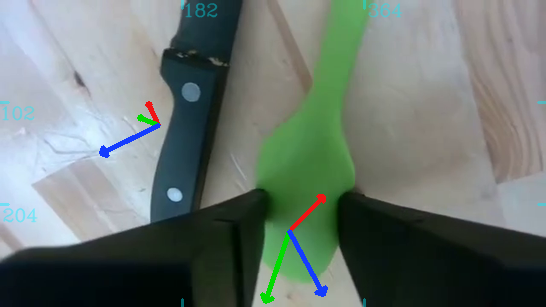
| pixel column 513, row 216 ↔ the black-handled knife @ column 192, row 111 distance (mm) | 107 |
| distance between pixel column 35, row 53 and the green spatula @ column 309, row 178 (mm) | 91 |
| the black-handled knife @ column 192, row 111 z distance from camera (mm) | 84 |
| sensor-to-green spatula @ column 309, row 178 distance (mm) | 90 |
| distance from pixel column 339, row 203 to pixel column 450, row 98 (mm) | 45 |
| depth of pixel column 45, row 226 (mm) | 113 |
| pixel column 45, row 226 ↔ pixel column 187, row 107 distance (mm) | 86 |
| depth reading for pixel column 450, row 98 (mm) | 76 |
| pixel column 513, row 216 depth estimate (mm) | 89 |
